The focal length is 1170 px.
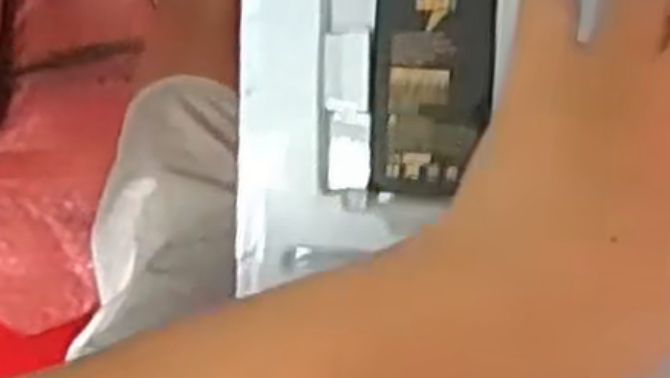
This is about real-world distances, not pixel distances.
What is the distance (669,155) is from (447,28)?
4.07 inches

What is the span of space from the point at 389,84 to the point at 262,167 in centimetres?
4.8

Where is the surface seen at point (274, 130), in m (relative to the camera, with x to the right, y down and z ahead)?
(-0.019, -0.018, 0.367)

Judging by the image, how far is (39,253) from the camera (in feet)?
3.161

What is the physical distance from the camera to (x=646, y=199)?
28.2 centimetres

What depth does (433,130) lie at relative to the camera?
14.52 inches

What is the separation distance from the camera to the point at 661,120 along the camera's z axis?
0.947ft

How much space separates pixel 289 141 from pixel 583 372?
129 millimetres

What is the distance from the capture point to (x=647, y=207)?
0.925 feet

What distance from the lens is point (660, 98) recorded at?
0.291 m

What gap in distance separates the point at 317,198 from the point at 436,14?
0.069m

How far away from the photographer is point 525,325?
0.893 feet

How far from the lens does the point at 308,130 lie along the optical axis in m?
0.367

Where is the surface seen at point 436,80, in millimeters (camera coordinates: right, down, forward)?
(32, -34, 368)

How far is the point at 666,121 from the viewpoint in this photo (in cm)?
28.8

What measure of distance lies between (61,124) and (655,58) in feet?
2.384

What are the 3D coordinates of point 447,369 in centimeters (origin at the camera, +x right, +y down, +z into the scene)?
(2.6, 4.1, 26.7)
